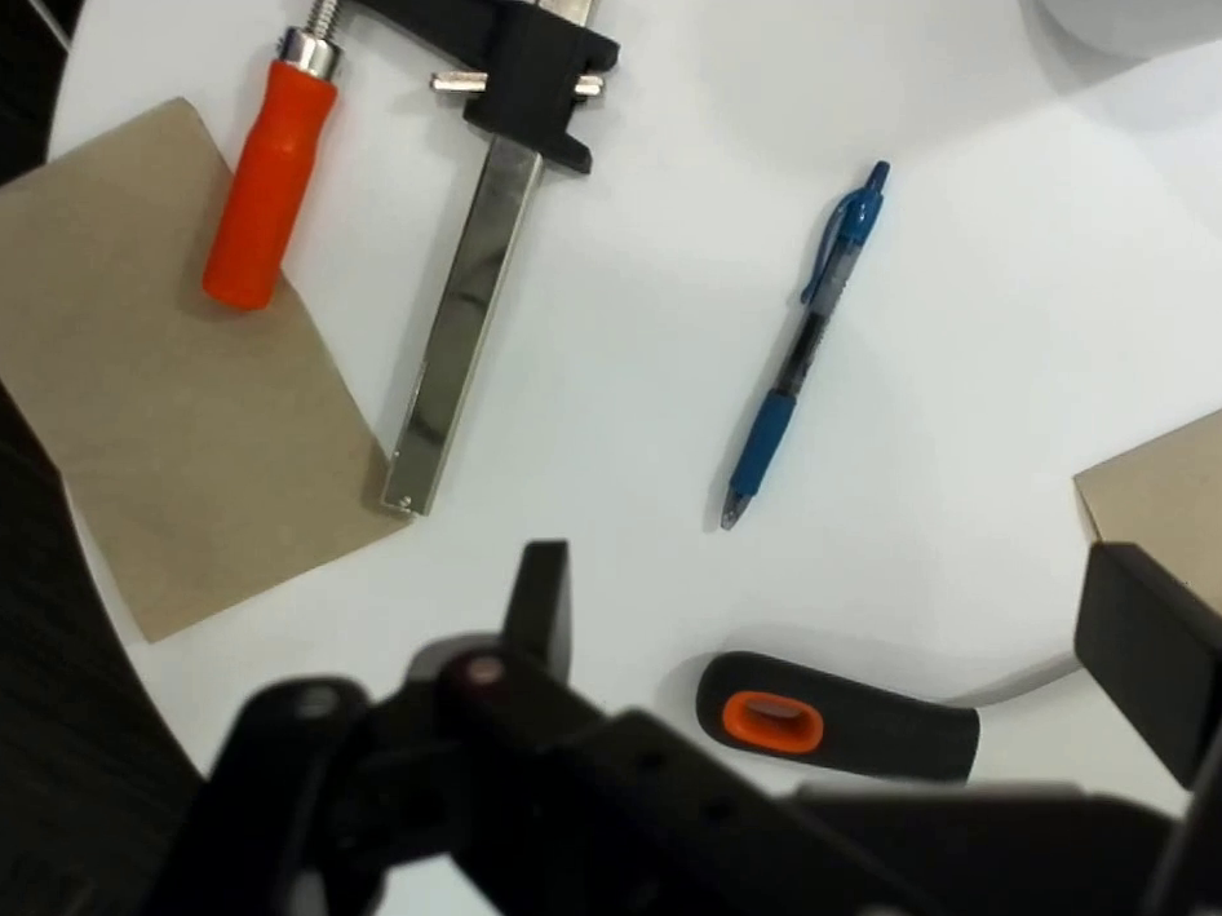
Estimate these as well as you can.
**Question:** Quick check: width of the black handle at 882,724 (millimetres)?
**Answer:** roughly 33 millimetres

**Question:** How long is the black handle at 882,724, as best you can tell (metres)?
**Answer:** roughly 0.103 metres

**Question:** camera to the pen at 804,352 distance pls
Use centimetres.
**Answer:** roughly 32.8 centimetres

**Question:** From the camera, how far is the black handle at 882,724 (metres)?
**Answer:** roughly 0.343 metres

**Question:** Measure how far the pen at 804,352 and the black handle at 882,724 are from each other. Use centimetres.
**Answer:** roughly 13.7 centimetres

